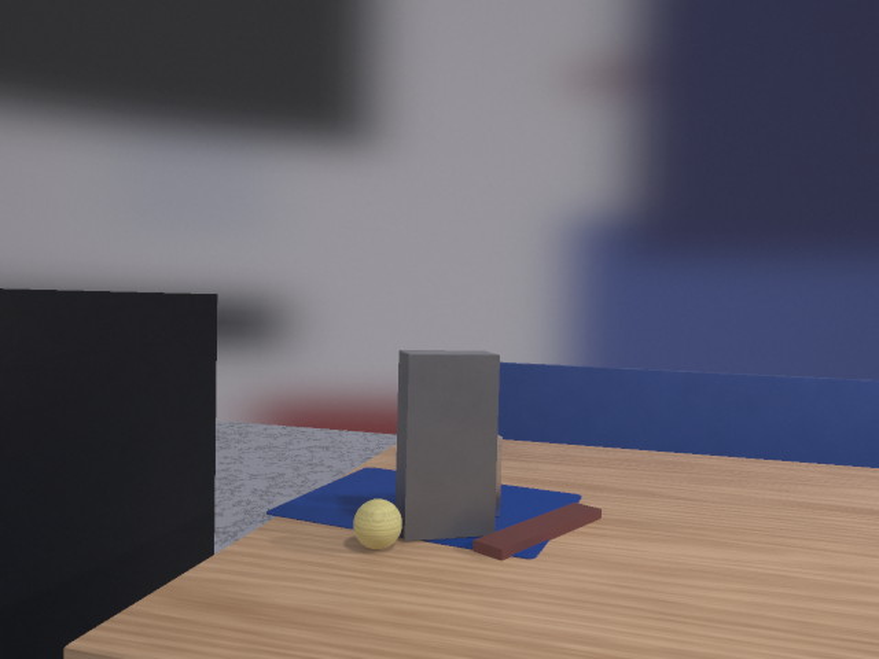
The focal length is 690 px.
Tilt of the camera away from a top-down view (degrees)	88°
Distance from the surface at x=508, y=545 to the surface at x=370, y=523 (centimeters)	11.3 cm
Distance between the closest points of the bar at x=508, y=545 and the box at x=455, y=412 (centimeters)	0.8 cm
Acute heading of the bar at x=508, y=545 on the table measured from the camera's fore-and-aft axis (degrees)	42°
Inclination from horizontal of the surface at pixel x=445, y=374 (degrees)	90°
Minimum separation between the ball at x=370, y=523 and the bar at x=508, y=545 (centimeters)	5.9 cm
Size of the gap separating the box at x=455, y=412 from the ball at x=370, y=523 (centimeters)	0.5 cm
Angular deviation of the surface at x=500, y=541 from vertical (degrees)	89°
